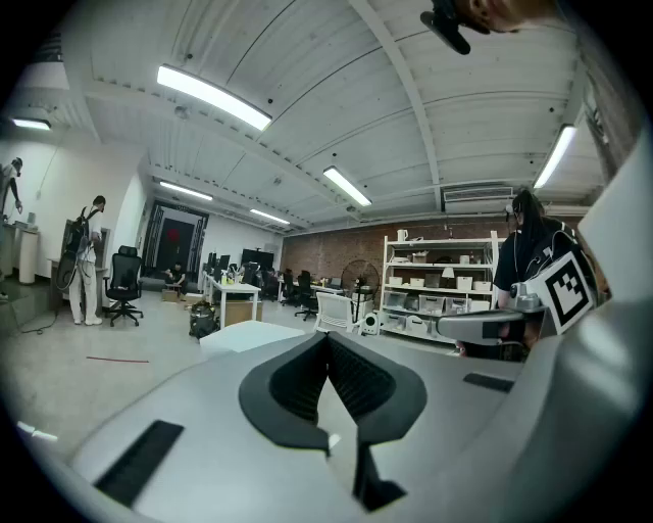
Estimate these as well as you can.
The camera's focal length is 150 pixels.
Which sits further from the lens, pixel column 396, row 187 or pixel column 339, row 202?

Pixel column 339, row 202 is further.

Need depth of pixel column 418, row 222 from the camera. Measure in cm. A rough figure will do.

Somewhere near 343 centimeters.

If you stretched a string from pixel column 324, row 312 straight to pixel column 339, row 202, how long would it be, in cm? A rough figure will do.

My estimate is 263 centimeters.

What distance separates pixel column 324, row 312 from the camera, in cm? A rough figure will do.

Its depth is about 188 centimeters.

Please identify which of pixel column 308, row 252 and pixel column 193, row 358 is nearest the camera.

It looks like pixel column 193, row 358 is nearer.

Tell me the distance between the camera and pixel column 379, row 197. Measure in cm. A rough figure will do.

It's about 313 centimeters away.

Between pixel column 193, row 358 and pixel column 379, row 197, what's the distance, in cm? A rough figure will do.

They're about 412 centimeters apart.

